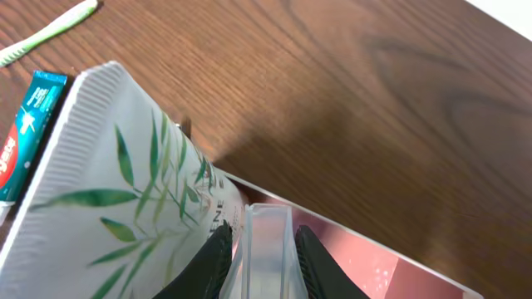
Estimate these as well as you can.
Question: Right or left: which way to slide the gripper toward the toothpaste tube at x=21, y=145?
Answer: The toothpaste tube at x=21, y=145? left.

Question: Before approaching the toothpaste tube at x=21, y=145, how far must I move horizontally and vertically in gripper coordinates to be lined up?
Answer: Go 21.6 cm to the left and 2.5 cm down.

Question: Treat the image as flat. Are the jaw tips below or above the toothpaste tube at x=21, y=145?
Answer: In the image, the jaw tips are below the toothpaste tube at x=21, y=145.

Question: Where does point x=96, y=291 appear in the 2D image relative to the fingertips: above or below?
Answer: Point x=96, y=291 appears below the fingertips in the 2D image.

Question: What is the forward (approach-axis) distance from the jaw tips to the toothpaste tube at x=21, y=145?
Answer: It's 14.3 cm.

